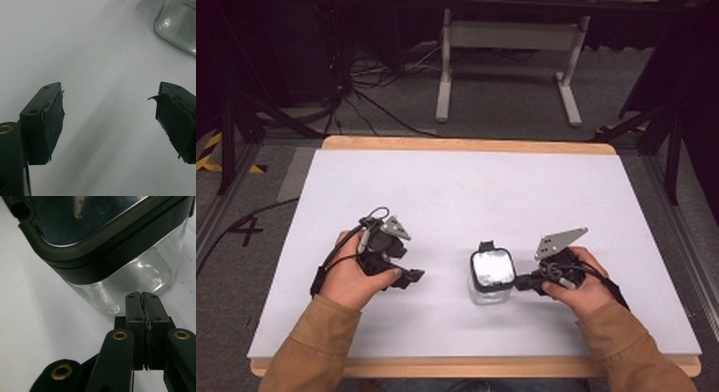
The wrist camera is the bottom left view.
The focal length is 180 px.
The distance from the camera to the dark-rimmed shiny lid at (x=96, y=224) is 66 mm.
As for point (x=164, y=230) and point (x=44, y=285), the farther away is point (x=44, y=285).
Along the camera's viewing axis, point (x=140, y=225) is 67 mm out.
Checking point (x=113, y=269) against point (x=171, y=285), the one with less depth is point (x=113, y=269).
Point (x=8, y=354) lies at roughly 154 mm from the camera.
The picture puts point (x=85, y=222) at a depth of 68 mm.
